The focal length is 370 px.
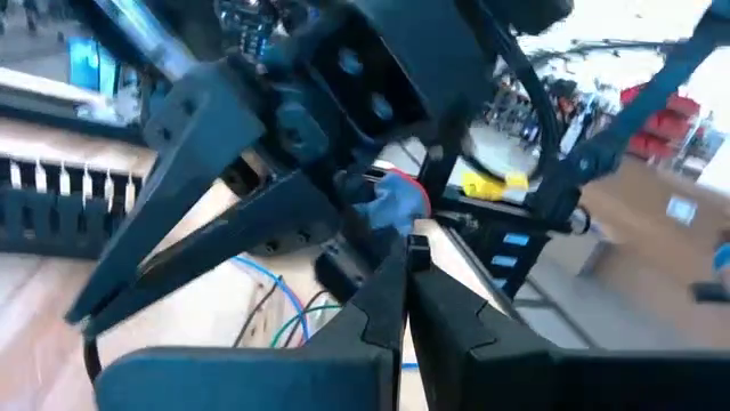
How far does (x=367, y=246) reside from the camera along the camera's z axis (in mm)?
167

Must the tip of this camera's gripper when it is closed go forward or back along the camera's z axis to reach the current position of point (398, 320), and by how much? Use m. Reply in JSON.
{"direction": "back", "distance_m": 0.042}

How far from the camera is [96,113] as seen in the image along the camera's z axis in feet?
1.41

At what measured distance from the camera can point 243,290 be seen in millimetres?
274

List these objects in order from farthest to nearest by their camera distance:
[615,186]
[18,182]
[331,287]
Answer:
[615,186], [18,182], [331,287]

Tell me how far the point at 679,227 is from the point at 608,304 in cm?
59.9

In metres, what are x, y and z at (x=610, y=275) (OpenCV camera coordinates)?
(1.600, 0.444, 2.410)

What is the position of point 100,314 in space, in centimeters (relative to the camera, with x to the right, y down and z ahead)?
(-7.4, 2.9, 10.1)

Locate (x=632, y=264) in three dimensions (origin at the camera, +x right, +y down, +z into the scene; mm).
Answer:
(1675, 354, 2315)

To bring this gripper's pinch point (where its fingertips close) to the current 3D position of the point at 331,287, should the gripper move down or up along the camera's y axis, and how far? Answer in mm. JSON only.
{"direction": "down", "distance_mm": 22}

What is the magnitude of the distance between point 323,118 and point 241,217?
0.152ft

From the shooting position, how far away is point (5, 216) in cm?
22.4

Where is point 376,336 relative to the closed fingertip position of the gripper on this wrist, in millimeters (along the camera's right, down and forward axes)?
(-9, 2, -49)

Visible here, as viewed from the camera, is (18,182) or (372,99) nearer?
(372,99)

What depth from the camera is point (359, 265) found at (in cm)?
17.0

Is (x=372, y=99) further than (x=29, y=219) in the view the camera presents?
No

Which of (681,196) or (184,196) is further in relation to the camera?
(681,196)

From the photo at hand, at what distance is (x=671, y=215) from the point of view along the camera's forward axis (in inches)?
85.99

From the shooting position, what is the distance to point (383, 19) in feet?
0.36

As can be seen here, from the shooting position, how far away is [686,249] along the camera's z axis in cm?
208.7

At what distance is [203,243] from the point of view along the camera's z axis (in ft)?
0.39

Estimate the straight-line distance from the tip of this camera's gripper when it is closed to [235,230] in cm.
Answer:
5.8

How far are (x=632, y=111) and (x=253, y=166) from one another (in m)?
0.61

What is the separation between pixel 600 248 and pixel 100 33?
291.6cm

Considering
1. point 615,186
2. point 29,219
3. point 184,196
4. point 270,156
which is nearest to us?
point 184,196

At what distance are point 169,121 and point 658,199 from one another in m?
2.84

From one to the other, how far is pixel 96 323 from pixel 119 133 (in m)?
0.41
